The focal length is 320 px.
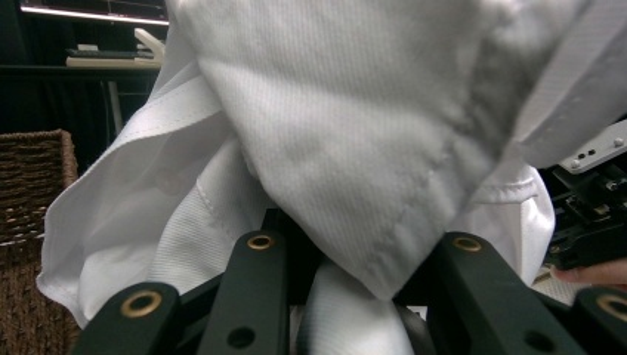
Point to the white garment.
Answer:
(355, 111)

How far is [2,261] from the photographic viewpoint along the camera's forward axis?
0.30 meters

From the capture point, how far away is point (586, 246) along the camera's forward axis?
0.821 ft

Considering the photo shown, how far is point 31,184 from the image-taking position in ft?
1.00

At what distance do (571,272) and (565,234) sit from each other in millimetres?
36

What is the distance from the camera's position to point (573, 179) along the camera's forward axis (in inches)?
10.00

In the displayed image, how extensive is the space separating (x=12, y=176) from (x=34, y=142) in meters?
0.04

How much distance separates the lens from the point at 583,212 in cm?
25.2

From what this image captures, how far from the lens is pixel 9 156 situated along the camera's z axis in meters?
0.29

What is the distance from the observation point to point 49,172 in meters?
0.31

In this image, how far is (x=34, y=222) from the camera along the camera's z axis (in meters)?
0.32

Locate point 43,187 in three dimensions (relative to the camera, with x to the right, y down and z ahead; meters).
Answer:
(-0.264, 0.009, 0.311)

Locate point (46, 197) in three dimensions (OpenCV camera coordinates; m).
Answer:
(-0.264, 0.019, 0.315)
